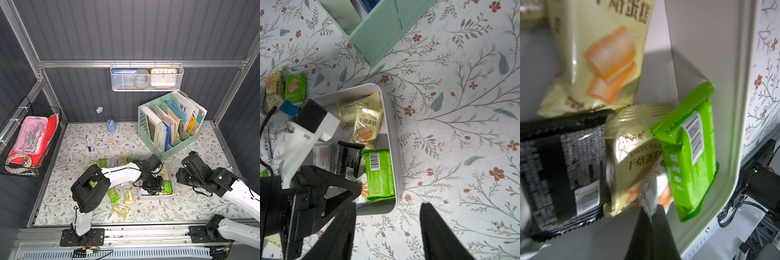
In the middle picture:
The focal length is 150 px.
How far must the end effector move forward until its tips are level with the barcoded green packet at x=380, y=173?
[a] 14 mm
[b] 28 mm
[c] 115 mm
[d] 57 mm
c

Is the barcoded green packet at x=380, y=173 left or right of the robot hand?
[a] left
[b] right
a

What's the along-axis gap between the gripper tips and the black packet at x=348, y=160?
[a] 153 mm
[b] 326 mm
a

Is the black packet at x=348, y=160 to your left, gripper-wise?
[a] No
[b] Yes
b

